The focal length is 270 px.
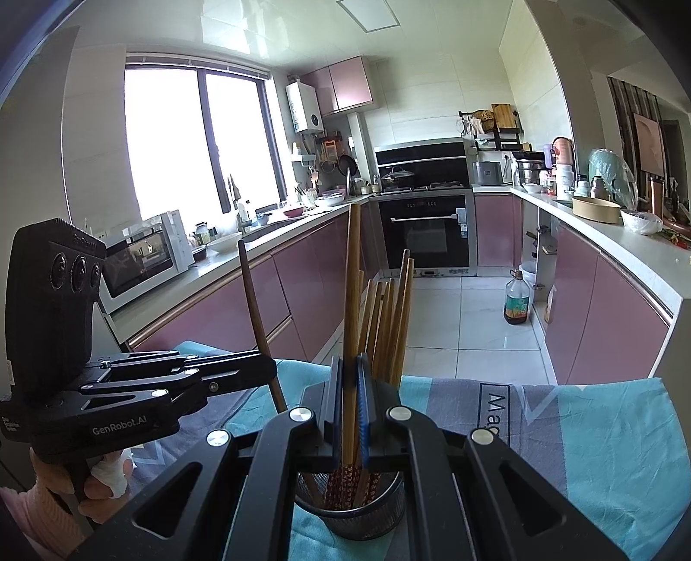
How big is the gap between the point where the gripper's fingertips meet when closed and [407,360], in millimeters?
1360

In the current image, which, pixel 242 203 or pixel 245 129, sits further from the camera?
pixel 245 129

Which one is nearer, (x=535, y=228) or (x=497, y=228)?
(x=535, y=228)

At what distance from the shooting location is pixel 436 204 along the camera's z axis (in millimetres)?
1977

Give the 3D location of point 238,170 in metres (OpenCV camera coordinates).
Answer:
(-0.824, -0.973, 1.718)

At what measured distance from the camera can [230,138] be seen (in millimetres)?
1589

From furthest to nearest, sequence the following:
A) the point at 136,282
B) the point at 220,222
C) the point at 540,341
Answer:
the point at 220,222 → the point at 540,341 → the point at 136,282

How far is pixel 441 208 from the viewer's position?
1975 mm

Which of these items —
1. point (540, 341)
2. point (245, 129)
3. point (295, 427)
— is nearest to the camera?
point (295, 427)

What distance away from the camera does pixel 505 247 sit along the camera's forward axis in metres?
1.901

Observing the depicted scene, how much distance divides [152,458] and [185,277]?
0.711 m

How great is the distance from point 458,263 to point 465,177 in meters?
0.812

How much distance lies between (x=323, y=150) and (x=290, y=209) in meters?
1.075

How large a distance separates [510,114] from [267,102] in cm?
224.8

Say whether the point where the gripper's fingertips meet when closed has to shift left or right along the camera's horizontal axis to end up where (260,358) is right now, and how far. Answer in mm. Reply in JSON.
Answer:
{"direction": "left", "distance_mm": 45}

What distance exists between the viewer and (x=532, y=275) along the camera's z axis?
1.376m

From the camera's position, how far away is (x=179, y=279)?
31.92 inches

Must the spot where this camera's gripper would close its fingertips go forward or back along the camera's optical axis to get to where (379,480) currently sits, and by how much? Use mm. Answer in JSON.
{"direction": "forward", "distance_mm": 31}

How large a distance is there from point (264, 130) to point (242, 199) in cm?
97.5

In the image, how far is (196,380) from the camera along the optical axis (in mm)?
106

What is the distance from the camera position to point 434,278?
2252 mm

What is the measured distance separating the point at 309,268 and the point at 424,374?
2.666 feet

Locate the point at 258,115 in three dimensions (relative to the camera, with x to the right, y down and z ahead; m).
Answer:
(-0.775, -1.612, 1.830)

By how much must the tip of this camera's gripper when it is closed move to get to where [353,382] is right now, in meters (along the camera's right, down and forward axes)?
(0.001, -0.001, -0.019)

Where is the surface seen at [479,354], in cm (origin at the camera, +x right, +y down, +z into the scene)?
(72.2, 30.2, 130.8)

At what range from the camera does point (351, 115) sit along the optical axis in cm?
224.1

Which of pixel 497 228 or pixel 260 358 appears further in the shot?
pixel 497 228
